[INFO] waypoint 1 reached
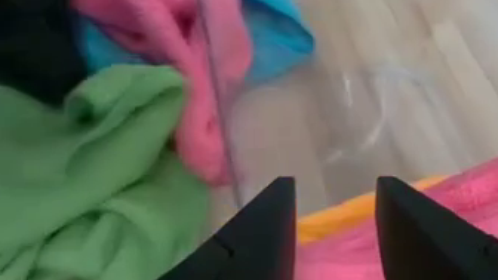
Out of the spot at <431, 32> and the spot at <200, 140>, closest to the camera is the spot at <200, 140>.
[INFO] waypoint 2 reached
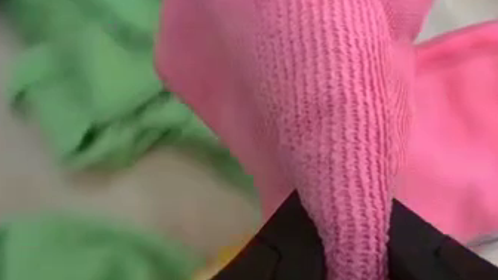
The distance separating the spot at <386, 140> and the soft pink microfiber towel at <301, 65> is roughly 2.2 cm.
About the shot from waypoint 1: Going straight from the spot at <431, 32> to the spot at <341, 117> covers 11.1 cm.
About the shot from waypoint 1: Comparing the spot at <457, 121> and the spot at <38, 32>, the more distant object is the spot at <457, 121>.
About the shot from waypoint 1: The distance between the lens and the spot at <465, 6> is 36.5 cm.
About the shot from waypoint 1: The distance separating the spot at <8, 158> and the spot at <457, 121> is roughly 26.7 cm.
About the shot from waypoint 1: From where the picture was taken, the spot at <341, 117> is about 31.2 cm away.
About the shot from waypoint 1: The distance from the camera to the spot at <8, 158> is 24.9 cm.
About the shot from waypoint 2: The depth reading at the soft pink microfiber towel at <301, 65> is 9.2 cm.
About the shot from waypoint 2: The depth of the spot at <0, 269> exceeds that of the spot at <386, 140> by 16.0 cm.
